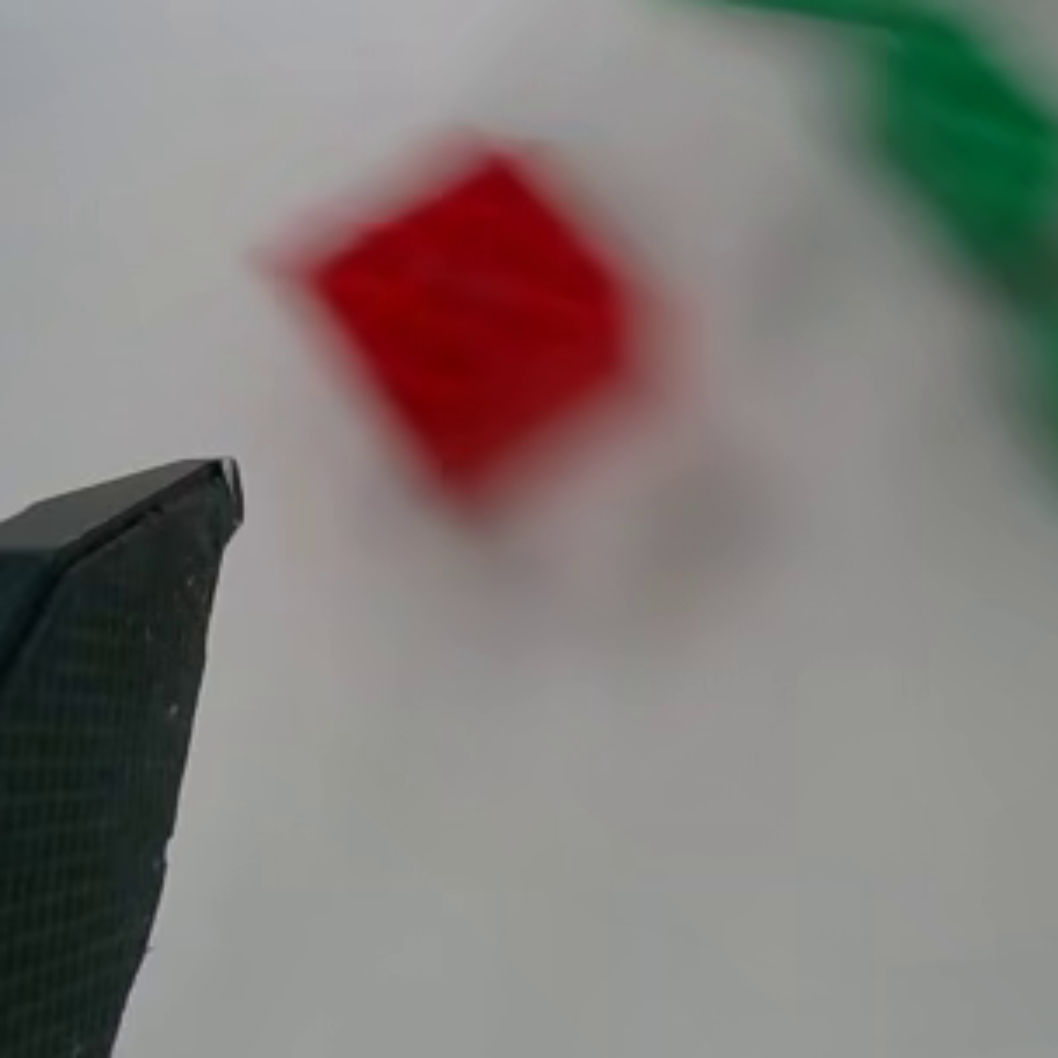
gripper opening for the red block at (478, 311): 0.030 meters
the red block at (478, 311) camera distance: 0.158 meters
